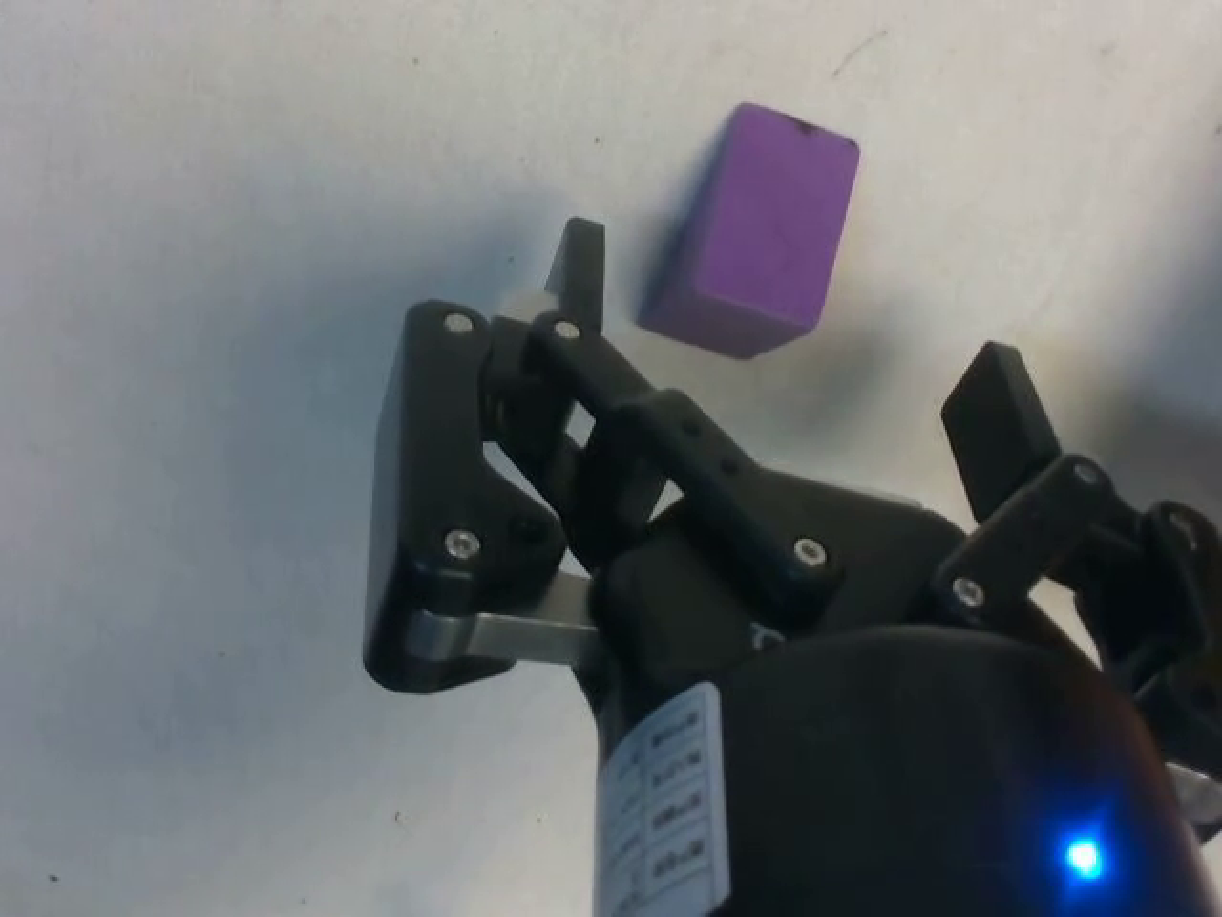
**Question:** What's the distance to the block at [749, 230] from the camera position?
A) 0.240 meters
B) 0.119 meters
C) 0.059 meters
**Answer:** A

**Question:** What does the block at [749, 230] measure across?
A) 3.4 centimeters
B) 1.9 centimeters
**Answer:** A

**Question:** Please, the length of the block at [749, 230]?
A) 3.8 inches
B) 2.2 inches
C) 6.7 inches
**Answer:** B

